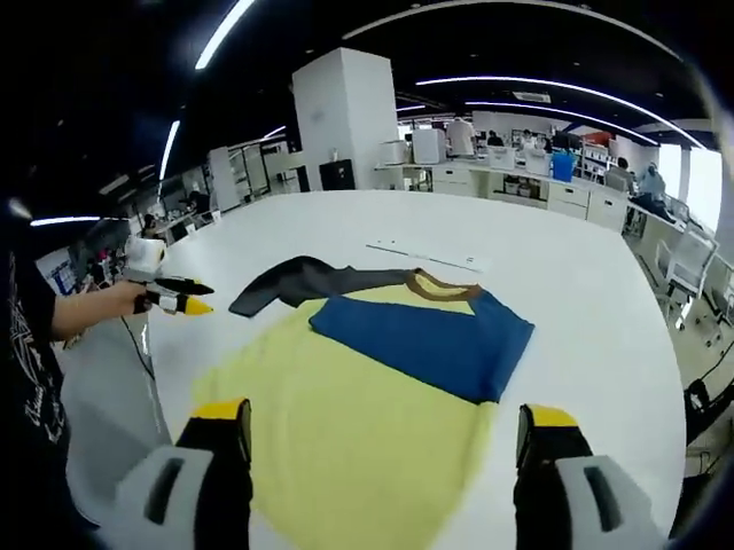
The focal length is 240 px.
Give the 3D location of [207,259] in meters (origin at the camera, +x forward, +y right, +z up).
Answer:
(0.743, -0.659, 0.128)

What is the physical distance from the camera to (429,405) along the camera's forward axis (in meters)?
0.236

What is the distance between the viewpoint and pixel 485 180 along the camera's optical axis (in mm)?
2436

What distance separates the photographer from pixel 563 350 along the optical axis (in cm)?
25.6

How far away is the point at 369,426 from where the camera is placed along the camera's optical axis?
223 millimetres

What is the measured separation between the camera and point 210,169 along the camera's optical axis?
4.486 m

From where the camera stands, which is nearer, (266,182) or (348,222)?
(348,222)

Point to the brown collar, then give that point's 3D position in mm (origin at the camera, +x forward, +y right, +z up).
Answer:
(442, 285), at (408, 107, 12)

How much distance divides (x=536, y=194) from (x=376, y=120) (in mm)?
3194

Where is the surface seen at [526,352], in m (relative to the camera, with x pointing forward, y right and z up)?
(0.269, 0.193, -0.078)

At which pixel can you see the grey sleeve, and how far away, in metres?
(287,281), 0.480 metres

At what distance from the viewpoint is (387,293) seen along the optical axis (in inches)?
16.22

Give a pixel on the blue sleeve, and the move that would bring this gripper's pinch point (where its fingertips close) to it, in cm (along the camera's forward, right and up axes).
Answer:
(430, 338), offset (18.4, 5.6, -0.5)

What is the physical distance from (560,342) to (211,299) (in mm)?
702

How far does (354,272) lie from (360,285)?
0.195 feet

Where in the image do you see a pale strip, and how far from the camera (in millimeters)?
(424, 256), 518 millimeters

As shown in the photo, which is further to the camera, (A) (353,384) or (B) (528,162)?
(B) (528,162)

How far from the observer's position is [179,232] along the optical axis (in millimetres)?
3276

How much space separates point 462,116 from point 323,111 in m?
4.912

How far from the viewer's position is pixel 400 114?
17.969 ft

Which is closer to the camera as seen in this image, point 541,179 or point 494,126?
point 541,179
